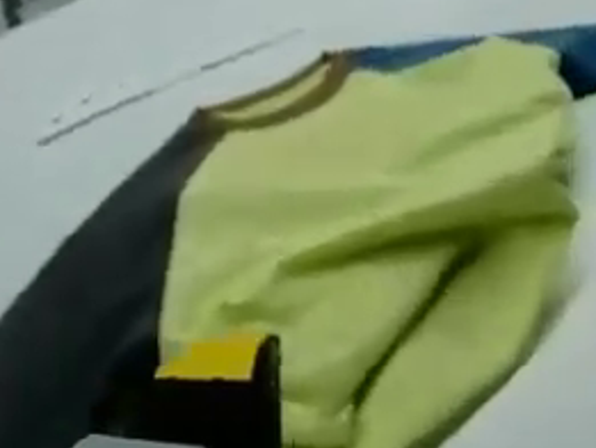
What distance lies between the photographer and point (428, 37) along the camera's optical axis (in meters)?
0.411

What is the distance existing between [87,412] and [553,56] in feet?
1.112

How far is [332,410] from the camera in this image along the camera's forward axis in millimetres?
167

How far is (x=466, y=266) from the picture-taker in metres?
0.205

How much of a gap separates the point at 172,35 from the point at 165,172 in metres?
0.293

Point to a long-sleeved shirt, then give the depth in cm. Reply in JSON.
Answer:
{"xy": [371, 227], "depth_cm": 20.9}

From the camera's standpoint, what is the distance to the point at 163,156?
0.344 meters

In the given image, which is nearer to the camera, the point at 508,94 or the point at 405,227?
the point at 405,227

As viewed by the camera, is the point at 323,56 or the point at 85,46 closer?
the point at 323,56

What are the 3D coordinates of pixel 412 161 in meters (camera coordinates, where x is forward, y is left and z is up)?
(0.271, -0.065, 0.036)

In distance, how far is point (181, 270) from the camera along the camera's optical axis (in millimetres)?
254

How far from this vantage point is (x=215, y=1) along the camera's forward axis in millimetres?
613

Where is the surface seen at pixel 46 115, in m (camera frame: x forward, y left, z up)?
(0.459, 0.276, 0.095)

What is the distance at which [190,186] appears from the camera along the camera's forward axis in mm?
307

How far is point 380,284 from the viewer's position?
0.202 m

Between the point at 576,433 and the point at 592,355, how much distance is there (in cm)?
3.7

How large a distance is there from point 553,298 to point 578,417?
0.059 metres

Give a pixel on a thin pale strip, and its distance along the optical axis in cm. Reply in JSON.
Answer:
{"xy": [145, 94], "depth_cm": 43.6}

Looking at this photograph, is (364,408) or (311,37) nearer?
(364,408)
